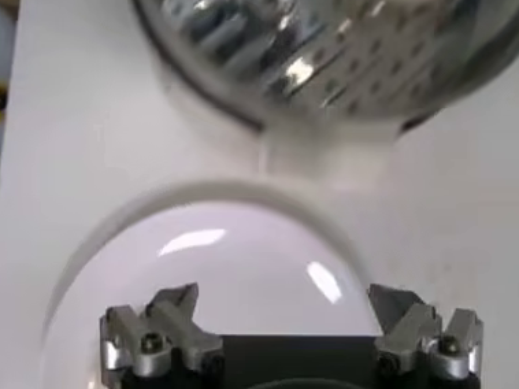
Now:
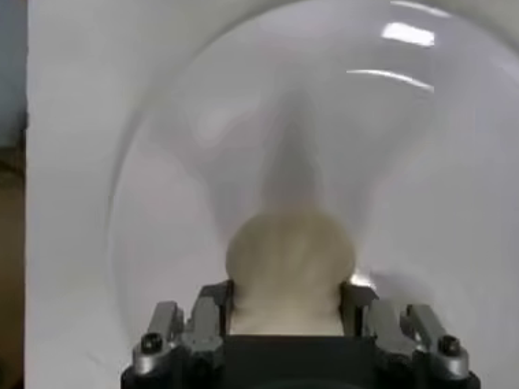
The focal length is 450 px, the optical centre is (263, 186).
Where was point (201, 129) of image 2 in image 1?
[113, 287]
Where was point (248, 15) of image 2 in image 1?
[152, 205]
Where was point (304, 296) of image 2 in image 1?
out of view
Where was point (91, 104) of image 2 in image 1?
[35, 265]
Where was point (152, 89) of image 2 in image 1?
[81, 255]
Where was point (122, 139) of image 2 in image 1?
[56, 290]
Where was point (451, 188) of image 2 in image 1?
[288, 327]
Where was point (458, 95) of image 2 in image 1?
[292, 264]
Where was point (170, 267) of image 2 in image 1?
[84, 387]
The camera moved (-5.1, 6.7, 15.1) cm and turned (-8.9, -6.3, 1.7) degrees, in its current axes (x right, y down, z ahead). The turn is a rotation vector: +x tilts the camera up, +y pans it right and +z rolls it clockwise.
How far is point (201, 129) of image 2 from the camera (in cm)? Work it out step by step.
Match in image 1: (113, 287)
Lens distortion: small
Without the rotation = (113, 287) rotated by (8.9, 6.3, -1.7) degrees = (171, 217)
Shift in y = 217 - 129 = 88 px
Pixels from centre = 217 - 186 = 31 px
Depth = (focal length × move down - pixels from centre × move ahead) / shift = (450 × 6.7 - 31 × 15.1) / 88 = (3015 - 468.1) / 88 = 2546.9 / 88 = 28.9 cm
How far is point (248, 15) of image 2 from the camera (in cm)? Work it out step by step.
Match in image 1: (152, 205)
Lens distortion: small
Without the rotation = (152, 205) rotated by (8.9, 6.3, -1.7) degrees = (203, 138)
Shift in y = 138 - 15 = 123 px
Pixels from centre = 138 - 186 = -48 px
Depth = (focal length × move down - pixels from centre × move ahead) / shift = (450 × 6.7 - (-48) × 15.1) / 123 = (3015 - (-724.8)) / 123 = 3739.8 / 123 = 30.4 cm
